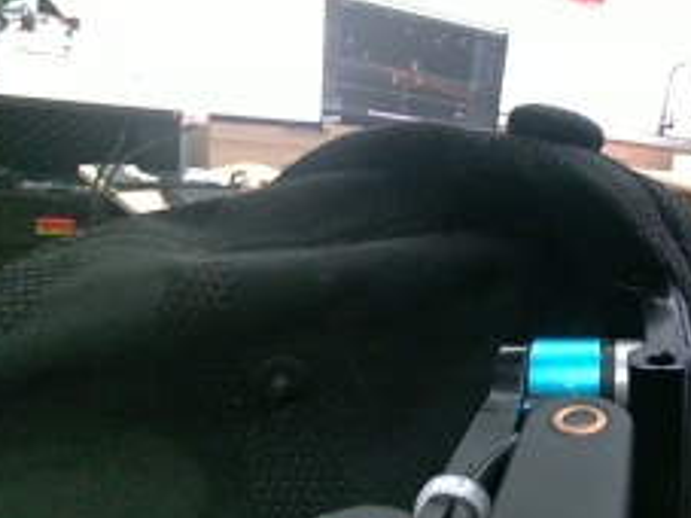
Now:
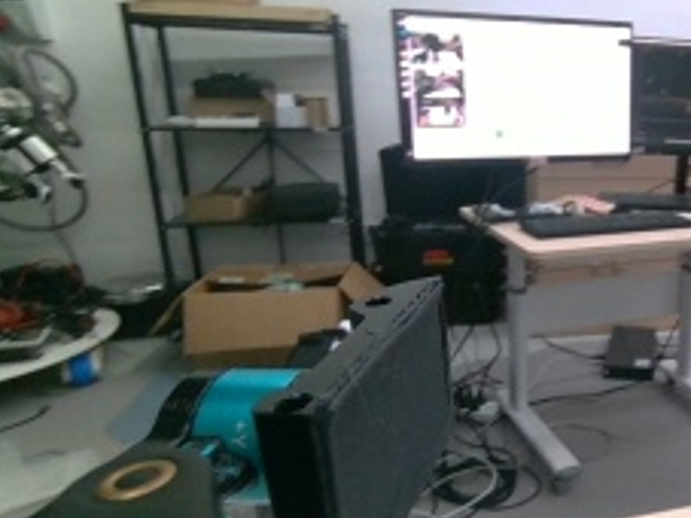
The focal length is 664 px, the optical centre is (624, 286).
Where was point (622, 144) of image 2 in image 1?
[311, 110]
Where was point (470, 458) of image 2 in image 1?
hidden
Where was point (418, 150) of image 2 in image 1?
out of view
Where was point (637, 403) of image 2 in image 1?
hidden
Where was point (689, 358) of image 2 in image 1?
hidden
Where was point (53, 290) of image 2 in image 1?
out of view
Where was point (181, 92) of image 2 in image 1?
out of view
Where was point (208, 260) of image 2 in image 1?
out of view
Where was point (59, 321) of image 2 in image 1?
out of view
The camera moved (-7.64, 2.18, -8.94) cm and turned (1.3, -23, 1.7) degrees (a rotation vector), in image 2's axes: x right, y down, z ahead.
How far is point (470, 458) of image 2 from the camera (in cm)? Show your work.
In image 1: hidden, so can't triangulate
Estimated depth ≈ 175.8 cm
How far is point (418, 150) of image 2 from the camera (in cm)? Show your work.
In image 1: out of view, so can't triangulate
Estimated depth ≈ 161.0 cm
